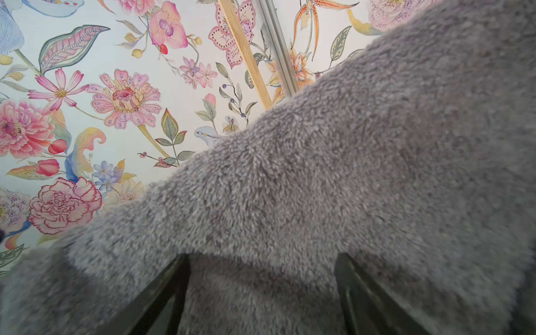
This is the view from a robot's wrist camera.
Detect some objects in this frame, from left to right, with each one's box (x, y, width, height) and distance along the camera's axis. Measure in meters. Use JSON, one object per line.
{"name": "wooden pole", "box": [218, 0, 54, 110], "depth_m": 0.425}
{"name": "gray metal pole", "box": [258, 0, 41, 97], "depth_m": 0.580}

